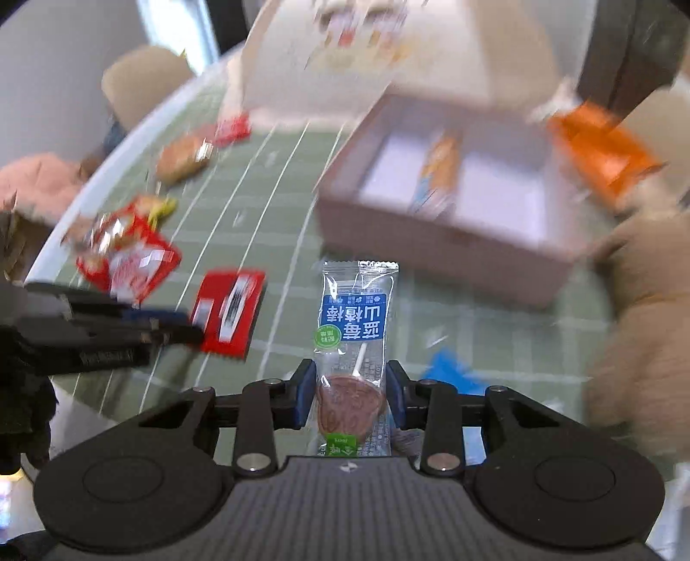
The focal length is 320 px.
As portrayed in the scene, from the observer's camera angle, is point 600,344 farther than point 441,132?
No

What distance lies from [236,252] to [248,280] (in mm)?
43

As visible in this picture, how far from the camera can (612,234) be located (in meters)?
0.210

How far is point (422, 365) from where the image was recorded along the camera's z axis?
220 mm

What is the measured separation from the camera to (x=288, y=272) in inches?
10.60

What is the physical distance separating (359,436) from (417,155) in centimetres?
31.6

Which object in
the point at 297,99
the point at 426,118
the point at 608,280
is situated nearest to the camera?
the point at 608,280

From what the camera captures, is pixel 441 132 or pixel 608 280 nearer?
pixel 608 280

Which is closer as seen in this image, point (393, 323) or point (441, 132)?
point (393, 323)

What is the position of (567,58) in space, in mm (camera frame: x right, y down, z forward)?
(1315, -1393, 1190)

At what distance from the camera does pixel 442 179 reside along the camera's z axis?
10.72 inches

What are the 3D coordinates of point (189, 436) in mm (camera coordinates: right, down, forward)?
(-36, 33, 61)

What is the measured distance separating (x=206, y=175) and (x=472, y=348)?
352 mm

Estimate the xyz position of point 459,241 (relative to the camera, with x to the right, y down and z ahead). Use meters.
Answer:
(0.078, -0.035, 0.214)

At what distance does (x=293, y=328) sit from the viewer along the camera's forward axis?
0.795ft

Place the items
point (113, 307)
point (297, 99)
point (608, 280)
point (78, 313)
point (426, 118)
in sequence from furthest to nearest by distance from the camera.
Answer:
point (297, 99)
point (426, 118)
point (608, 280)
point (113, 307)
point (78, 313)

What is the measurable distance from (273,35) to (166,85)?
2.565ft

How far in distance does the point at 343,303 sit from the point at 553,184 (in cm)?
25.9

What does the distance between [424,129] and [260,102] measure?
9.77 inches

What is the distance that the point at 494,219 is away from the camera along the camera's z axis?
0.287 m

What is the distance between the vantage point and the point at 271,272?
27.0 cm

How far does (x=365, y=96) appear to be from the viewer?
0.371 m

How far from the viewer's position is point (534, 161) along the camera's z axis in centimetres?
30.7
